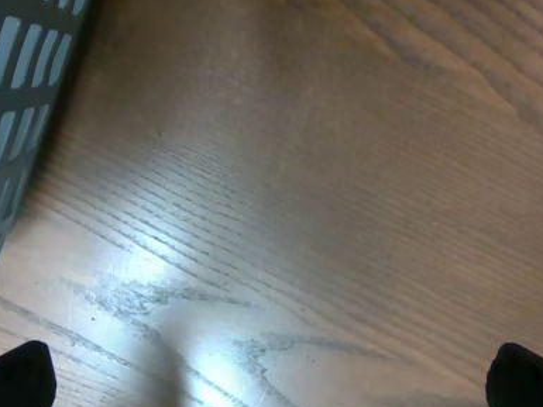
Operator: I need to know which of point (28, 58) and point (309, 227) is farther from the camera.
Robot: Point (309, 227)
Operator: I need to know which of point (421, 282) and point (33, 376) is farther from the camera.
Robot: Point (421, 282)
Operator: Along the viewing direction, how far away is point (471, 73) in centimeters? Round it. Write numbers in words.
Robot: Twenty-eight centimetres
